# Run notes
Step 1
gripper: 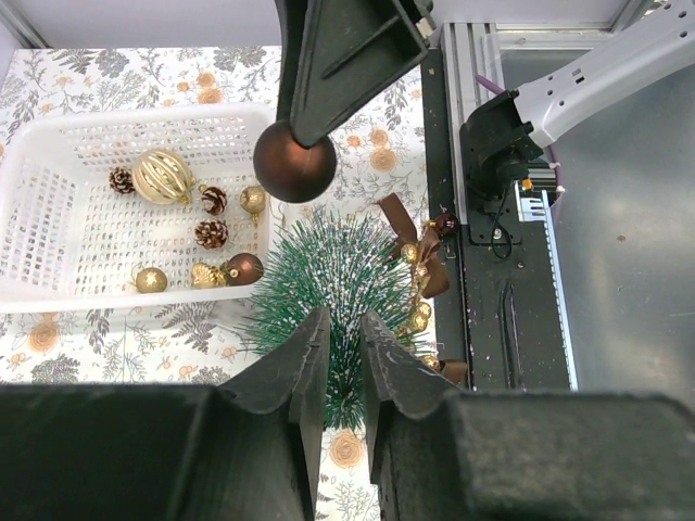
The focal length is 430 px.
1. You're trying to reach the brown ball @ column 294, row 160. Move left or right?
left
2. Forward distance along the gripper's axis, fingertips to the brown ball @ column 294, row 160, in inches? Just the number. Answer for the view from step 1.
4.1
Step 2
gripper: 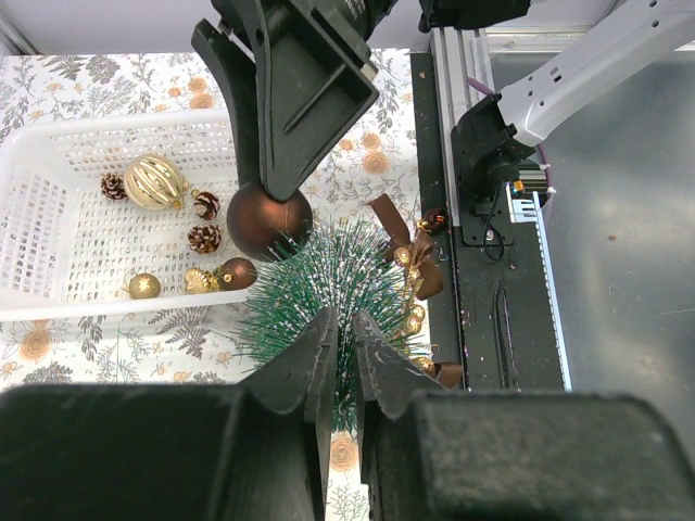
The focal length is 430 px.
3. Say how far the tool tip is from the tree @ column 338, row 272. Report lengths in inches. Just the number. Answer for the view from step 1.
2.1
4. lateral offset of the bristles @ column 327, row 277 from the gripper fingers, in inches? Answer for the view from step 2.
0.3 to the left
